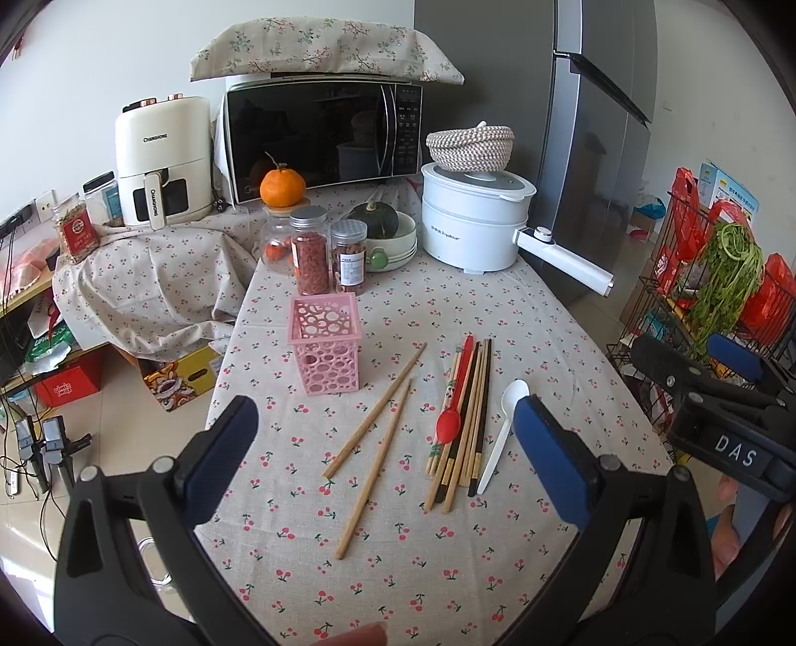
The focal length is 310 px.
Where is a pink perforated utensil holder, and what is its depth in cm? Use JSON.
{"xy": [324, 362], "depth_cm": 32.4}
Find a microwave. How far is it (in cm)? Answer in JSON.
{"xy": [341, 128], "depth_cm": 56.5}
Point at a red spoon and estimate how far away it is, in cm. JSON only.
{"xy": [448, 422], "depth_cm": 32.0}
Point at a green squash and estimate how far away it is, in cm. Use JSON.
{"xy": [379, 216], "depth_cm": 54.4}
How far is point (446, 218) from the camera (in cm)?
53.4
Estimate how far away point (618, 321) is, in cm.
97.3
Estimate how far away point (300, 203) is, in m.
0.518
